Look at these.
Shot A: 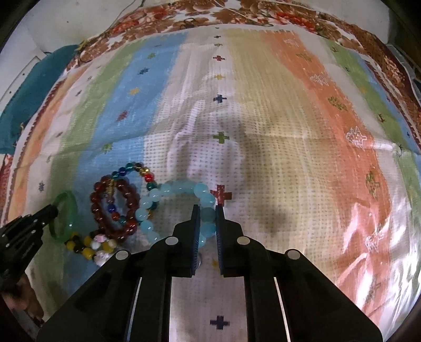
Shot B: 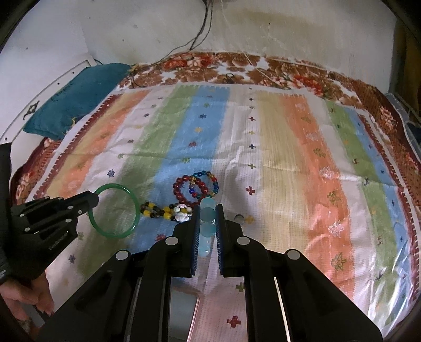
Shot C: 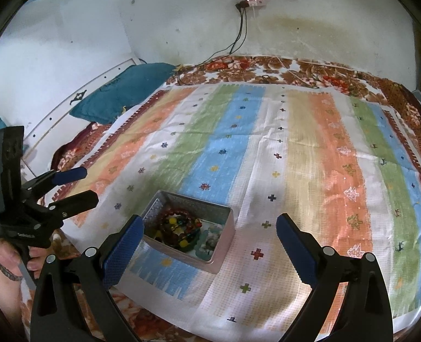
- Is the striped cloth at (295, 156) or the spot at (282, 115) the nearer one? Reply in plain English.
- In the depth comparison of the striped cloth at (295, 156) and the spot at (282, 115), the closer one is the striped cloth at (295, 156).
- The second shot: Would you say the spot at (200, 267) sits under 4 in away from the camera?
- no
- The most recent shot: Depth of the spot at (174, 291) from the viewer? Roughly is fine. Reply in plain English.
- The distance from the camera to the spot at (174, 291) is 8 in.
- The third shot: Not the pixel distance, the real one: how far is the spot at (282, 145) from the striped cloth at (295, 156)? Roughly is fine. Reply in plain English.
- The vector from the spot at (282, 145) to the striped cloth at (295, 156) has a length of 2 in.
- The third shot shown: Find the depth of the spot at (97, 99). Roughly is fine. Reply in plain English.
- Measured from the camera, the spot at (97, 99) is 30 in away.
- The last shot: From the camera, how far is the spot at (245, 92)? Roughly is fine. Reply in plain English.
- The spot at (245, 92) has a depth from the camera of 26 in.
